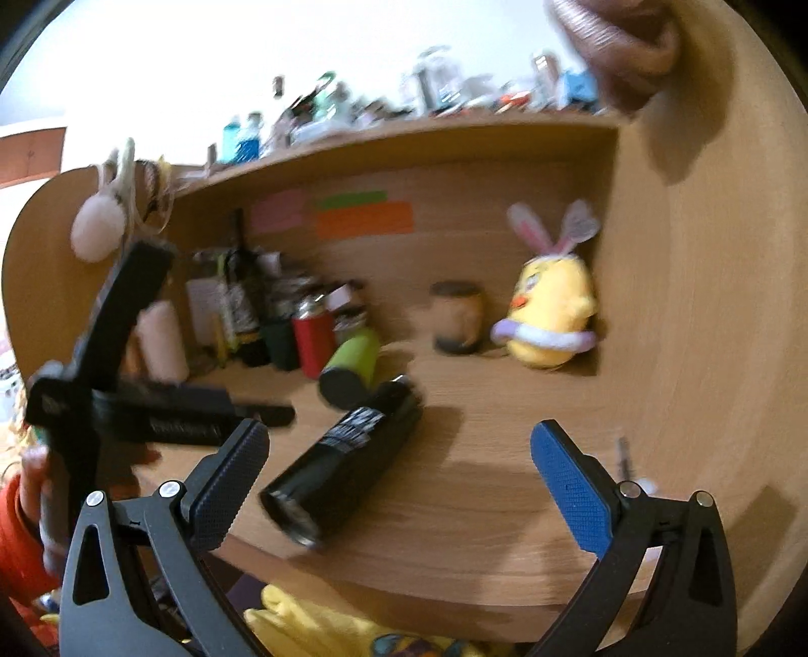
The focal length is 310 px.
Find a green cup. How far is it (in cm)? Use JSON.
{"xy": [346, 379], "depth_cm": 38.1}
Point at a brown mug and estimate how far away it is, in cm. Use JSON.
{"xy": [455, 299], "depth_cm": 49.8}
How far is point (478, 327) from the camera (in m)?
0.49
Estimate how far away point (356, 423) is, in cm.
26.1
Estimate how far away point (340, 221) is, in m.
0.60
